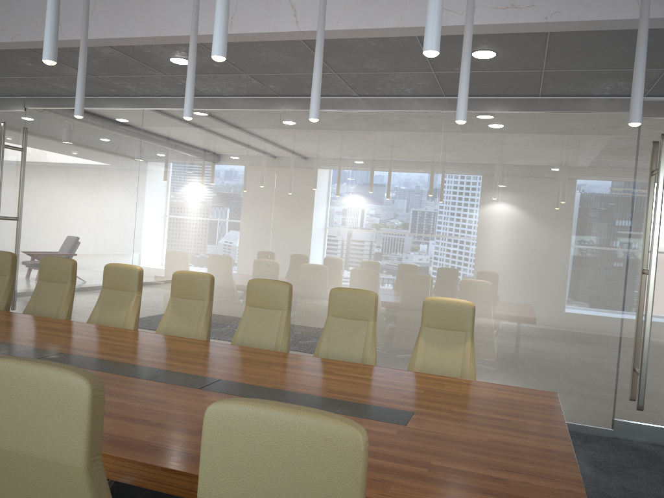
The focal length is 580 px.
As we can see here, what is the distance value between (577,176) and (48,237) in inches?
275

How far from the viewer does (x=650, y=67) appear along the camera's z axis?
4940 millimetres

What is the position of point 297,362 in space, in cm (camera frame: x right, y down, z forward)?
(-26, 84, 425)

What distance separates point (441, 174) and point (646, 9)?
3.25 m

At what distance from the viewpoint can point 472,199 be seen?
6.38 meters

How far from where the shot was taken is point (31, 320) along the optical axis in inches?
200

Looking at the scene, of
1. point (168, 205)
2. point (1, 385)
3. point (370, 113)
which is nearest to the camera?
point (1, 385)

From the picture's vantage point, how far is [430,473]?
2.38 m

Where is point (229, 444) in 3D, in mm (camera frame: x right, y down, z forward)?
(-260, 494, 1453)

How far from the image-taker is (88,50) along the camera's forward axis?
5760 millimetres

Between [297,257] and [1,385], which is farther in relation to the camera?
[297,257]

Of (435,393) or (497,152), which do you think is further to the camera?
(497,152)

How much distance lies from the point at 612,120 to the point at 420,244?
2.36 meters

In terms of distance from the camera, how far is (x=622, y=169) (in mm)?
5916

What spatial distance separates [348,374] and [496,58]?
3.04m

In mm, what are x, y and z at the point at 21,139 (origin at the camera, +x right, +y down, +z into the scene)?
(-4500, -1594, 8339)

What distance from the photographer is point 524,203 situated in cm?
621

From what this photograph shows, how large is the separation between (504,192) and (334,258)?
2.07m

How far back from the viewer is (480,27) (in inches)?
170

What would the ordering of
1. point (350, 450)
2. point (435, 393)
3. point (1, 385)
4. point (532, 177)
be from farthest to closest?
1. point (532, 177)
2. point (435, 393)
3. point (1, 385)
4. point (350, 450)

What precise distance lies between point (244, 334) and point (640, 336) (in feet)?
13.2

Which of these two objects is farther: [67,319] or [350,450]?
[67,319]

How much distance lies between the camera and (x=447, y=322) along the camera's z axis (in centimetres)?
477
